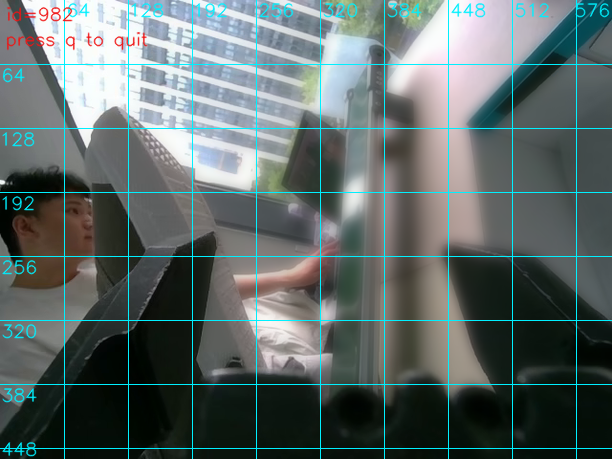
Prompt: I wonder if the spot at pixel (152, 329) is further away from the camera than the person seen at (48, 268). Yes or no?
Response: no

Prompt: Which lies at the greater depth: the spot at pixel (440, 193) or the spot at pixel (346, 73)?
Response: the spot at pixel (346, 73)

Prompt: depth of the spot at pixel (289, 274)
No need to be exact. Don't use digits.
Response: ninety-four centimetres

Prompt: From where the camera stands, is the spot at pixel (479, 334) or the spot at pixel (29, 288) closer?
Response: the spot at pixel (479, 334)

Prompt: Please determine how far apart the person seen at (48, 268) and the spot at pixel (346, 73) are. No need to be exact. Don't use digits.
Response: eighty centimetres

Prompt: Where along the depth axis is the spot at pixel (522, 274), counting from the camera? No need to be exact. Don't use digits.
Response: seven centimetres

